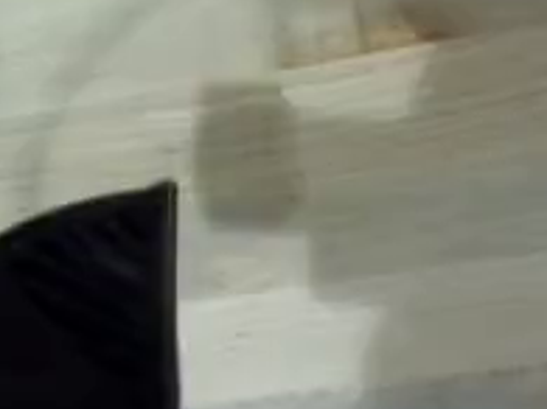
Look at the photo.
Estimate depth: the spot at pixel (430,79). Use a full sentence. In camera coordinates, the spot at pixel (430,79) has a depth of 42.3 cm.
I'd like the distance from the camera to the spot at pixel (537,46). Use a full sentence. From the viewpoint of this photo, the spot at pixel (537,46) is 41.8 cm away.
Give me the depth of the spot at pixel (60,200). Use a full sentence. The z-distance from the camera to the spot at pixel (60,200) is 44.3 cm.
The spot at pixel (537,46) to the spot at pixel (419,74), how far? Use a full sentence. The spot at pixel (419,74) lies at a distance from the spot at pixel (537,46) of about 4.7 cm.
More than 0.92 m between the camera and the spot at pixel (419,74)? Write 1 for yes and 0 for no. 0
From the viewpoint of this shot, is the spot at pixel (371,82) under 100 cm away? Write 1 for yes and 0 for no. 1
